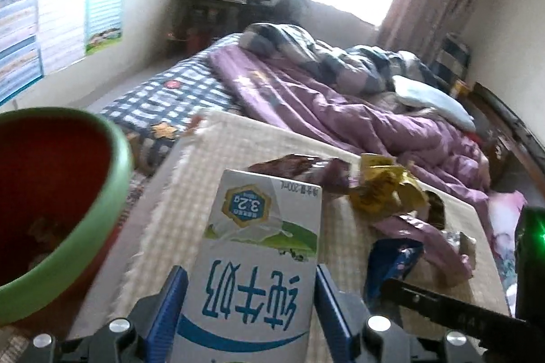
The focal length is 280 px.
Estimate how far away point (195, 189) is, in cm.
28.5
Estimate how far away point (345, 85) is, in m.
1.337
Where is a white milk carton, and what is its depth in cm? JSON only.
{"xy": [252, 279], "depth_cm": 10.7}
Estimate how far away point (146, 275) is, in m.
0.208
